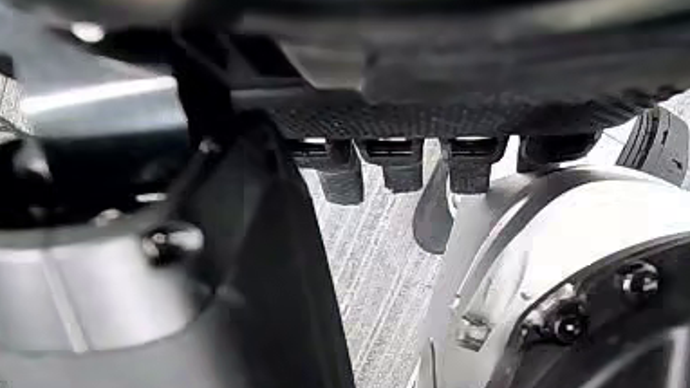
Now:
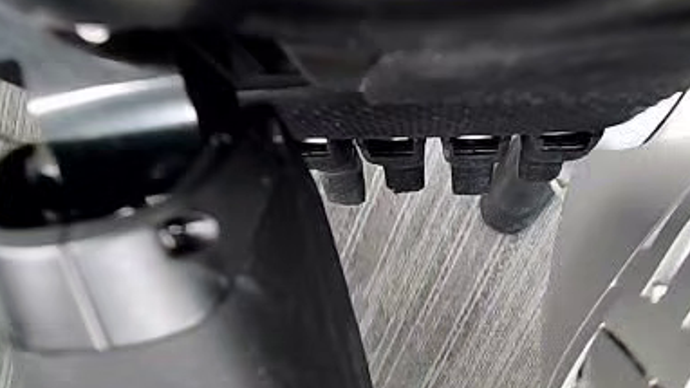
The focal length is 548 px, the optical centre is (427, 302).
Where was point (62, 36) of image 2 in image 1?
on the gripper
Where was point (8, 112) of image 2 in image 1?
out of view
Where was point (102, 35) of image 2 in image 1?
on the gripper
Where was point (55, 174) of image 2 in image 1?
on the gripper
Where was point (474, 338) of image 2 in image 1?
out of view
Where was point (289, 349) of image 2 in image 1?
on the gripper
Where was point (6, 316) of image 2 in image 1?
on the gripper
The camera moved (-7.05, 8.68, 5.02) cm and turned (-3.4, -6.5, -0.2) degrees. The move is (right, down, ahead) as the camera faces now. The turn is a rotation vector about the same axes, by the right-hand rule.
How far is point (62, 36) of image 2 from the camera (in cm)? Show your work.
In image 1: it moves with the camera, so can't triangulate
Depth ≈ 4.9 cm
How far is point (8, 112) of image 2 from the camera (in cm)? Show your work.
In image 1: out of view, so can't triangulate
Depth ≈ 71.9 cm
